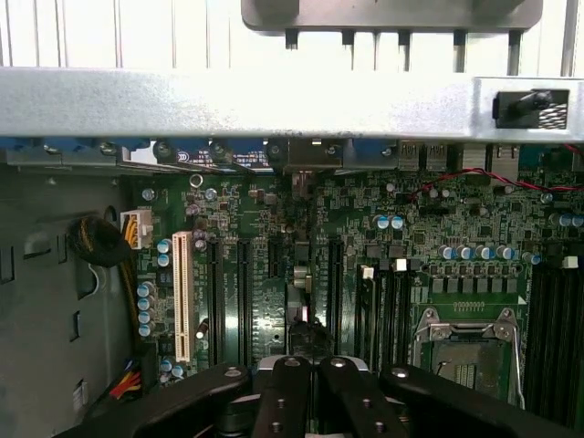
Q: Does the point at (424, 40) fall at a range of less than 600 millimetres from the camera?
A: Yes
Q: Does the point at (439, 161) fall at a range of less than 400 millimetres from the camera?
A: Yes
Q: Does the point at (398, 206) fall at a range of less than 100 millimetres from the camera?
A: No
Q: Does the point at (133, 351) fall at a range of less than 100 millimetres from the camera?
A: No
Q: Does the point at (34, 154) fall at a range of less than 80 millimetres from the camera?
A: No
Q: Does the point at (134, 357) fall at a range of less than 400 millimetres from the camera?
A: Yes
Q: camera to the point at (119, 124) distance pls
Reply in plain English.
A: 89 millimetres or so.
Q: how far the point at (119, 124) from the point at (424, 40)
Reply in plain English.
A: Looks like 238 millimetres.
